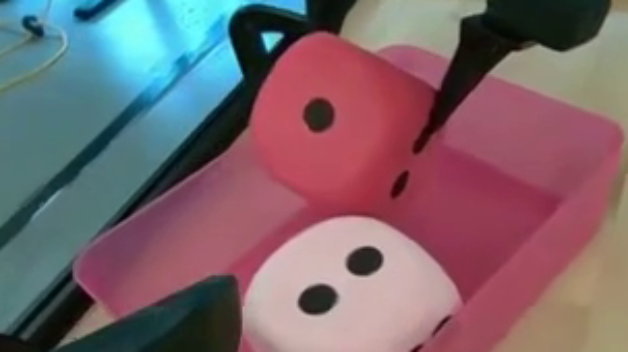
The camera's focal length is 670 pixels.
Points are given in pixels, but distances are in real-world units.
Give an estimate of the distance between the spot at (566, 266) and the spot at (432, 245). 3.3 in
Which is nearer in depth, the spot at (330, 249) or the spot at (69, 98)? the spot at (330, 249)
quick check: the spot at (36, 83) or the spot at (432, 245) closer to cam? the spot at (432, 245)
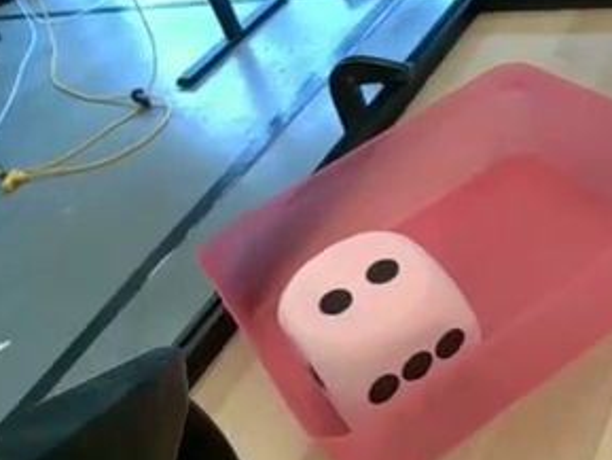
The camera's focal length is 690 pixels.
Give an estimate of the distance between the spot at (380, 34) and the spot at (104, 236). 50.5 in
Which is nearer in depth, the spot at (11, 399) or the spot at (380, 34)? the spot at (11, 399)
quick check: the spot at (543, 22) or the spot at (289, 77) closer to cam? the spot at (543, 22)
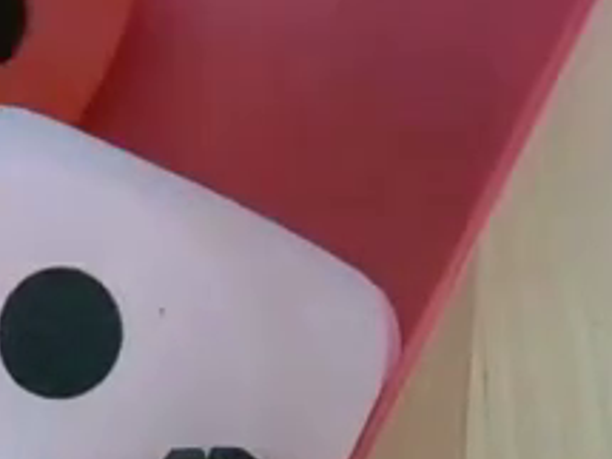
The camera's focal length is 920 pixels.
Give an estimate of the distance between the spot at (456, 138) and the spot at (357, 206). 1.0 in
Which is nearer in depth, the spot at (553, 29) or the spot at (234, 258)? the spot at (234, 258)
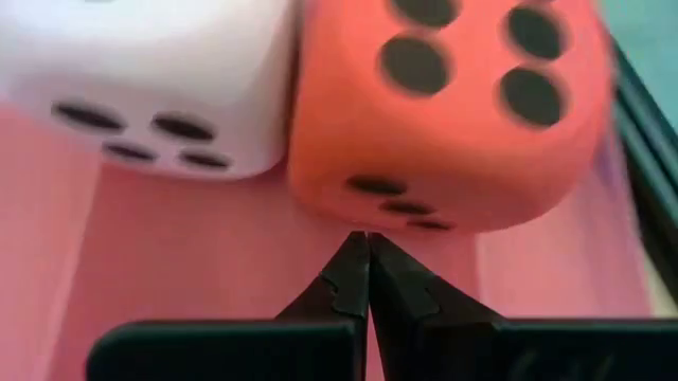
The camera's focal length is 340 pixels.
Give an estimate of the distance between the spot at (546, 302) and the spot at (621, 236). 2.1 in
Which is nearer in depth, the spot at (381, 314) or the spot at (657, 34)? the spot at (381, 314)
